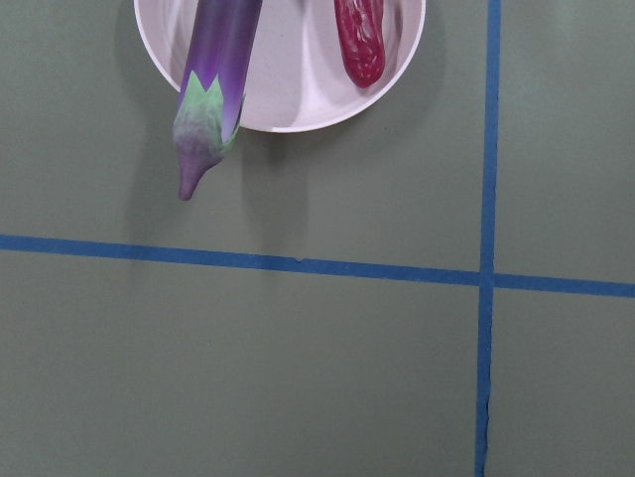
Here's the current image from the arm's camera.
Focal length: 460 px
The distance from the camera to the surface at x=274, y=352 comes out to 31.5 cm.
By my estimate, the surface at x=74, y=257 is 31.4 cm from the camera.
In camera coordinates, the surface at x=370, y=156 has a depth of 33.3 cm.
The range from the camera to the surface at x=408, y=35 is 32.2 cm.
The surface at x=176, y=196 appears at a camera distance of 32.3 cm.
